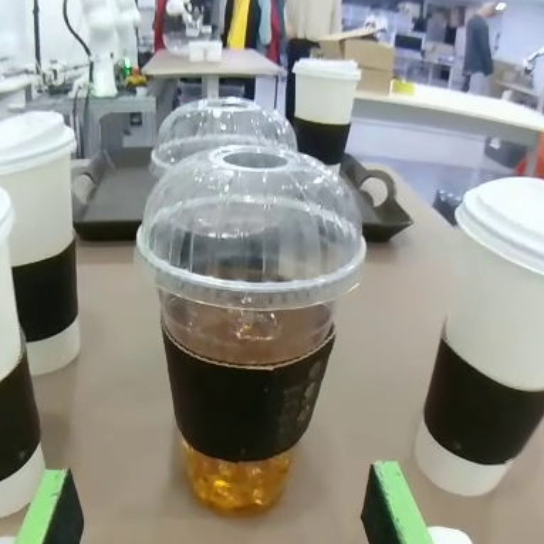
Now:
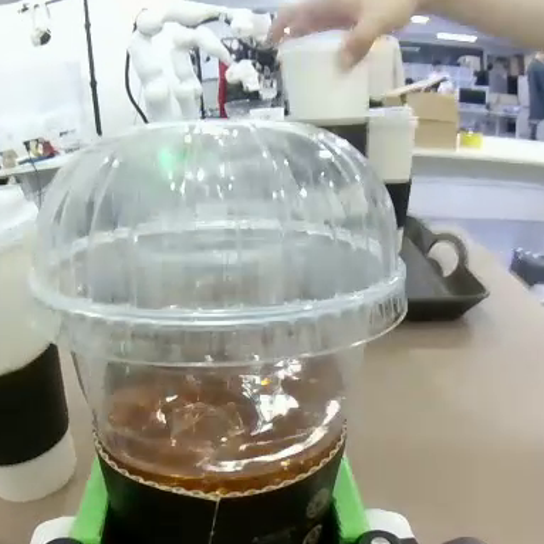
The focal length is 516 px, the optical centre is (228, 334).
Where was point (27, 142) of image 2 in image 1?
out of view
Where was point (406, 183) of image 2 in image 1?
[345, 127]
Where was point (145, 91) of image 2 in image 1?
[88, 20]
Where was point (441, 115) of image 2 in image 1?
[377, 64]
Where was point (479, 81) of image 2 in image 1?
[416, 28]
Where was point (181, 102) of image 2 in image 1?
[119, 32]
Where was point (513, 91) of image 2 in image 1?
[450, 41]
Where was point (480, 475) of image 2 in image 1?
[405, 355]
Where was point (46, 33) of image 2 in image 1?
out of view
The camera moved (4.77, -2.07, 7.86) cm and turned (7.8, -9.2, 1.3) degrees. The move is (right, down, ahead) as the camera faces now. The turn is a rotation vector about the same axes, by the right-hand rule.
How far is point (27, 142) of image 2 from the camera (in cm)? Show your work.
In image 1: out of view, so can't triangulate
Depth by eye ~ 202.1 cm
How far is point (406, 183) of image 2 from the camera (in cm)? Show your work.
In image 1: (345, 127)
Lens distortion: too large to triangulate
Depth by eye ~ 55.0 cm
